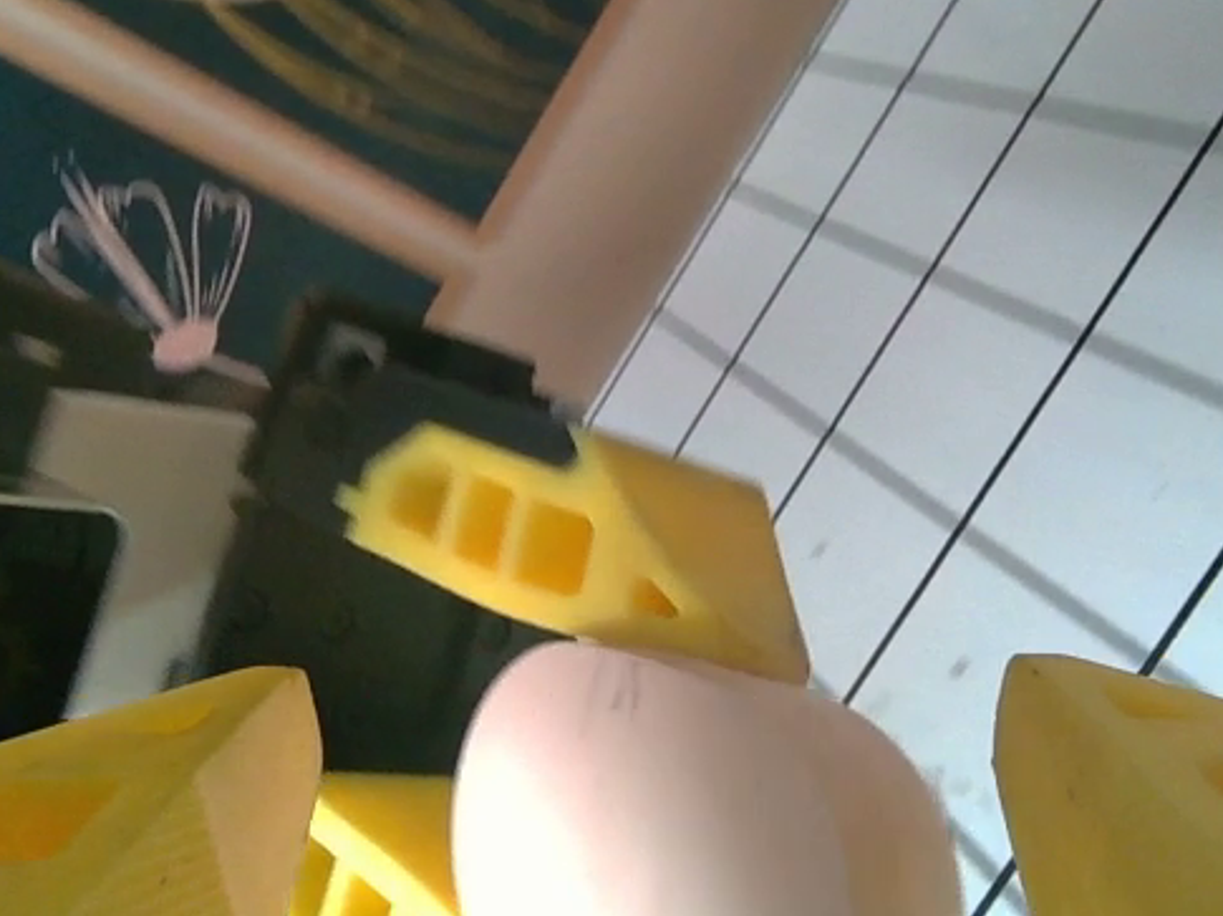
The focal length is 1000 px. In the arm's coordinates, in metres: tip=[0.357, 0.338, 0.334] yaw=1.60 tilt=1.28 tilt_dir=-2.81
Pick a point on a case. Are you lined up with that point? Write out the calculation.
Case: pixel (684, 791)
Spot straight below the gripper: (656, 714)
Gap right in the picture: about 0.003 m
Gap up in the picture: about -0.007 m
Picture right, in the arm's axes = (cos(yaw), sin(yaw)) = (cos(1.60), sin(1.60)) = (-0.029, 1.000)
Picture up, in the arm's axes = (-sin(yaw), cos(yaw)) = (-1.000, -0.029)
Move = gap right * picture right + gap up * picture up = 0.003 * (-0.029, 1.000) + (-0.007) * (-1.000, -0.029) = (0.007, 0.003) m
New position = tip + move = (0.357, 0.338) + (0.007, 0.003) = (0.364, 0.341) m
Distance to move = sqrt(0.007^2 + 0.003^2) = 0.008 m
Lined up (within 0.02 m)? 0.008 < 0.02, so yes
